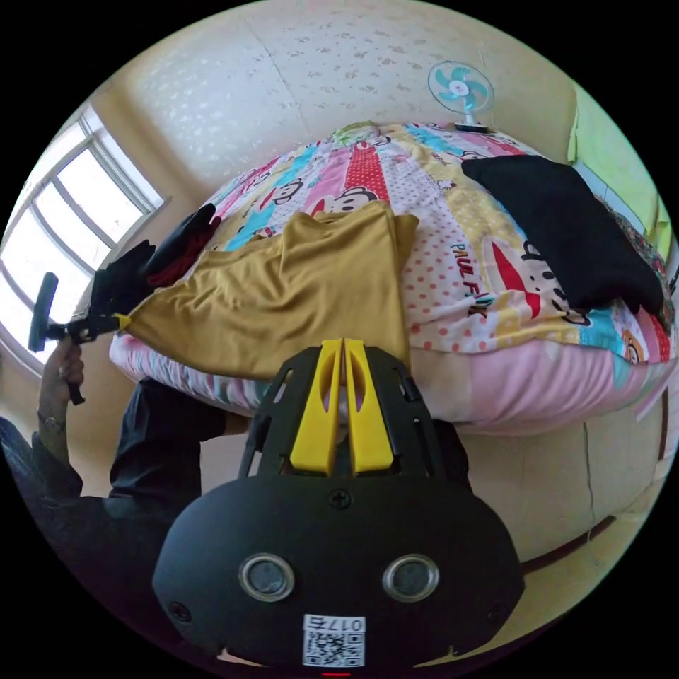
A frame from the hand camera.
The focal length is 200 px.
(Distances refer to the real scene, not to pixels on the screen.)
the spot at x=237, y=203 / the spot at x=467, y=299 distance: 103.2 cm.
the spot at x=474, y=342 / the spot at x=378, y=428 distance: 16.7 cm.
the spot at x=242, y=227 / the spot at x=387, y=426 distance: 71.0 cm.
